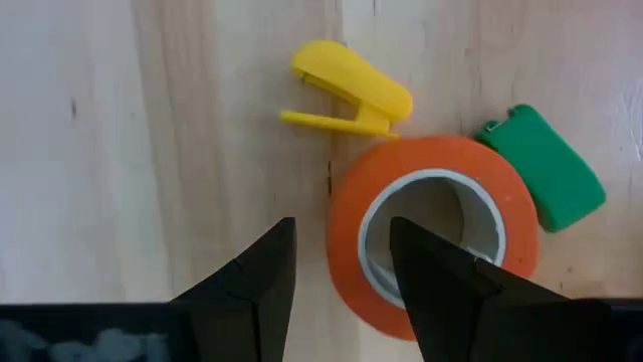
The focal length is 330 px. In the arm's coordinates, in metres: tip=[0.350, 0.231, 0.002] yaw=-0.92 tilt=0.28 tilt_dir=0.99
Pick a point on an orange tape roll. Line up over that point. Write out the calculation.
Orange tape roll: at (452, 159)
Spot straight below the gripper: (352, 235)
Gap right in the image ≈ 0.028 m
Gap up in the image ≈ 0.025 m
Image right, in the arm's axes = (cos(yaw), sin(yaw)) = (cos(-0.92), sin(-0.92)) = (0.606, -0.796)
Image up, in the arm's axes = (-sin(yaw), cos(yaw)) = (0.796, 0.606)
Move = gap right * image right + gap up * image up = 0.028 * (0.606, -0.796) + 0.025 * (0.796, 0.606) = (0.037, -0.007) m
New position = tip + move = (0.350, 0.231) + (0.037, -0.007) = (0.387, 0.224) m
Length of the move = sqrt(0.037^2 + (-0.007)^2) = 0.038 m
Lined up before moving (within 0.02 m)? 0.038 >= 0.02, so no
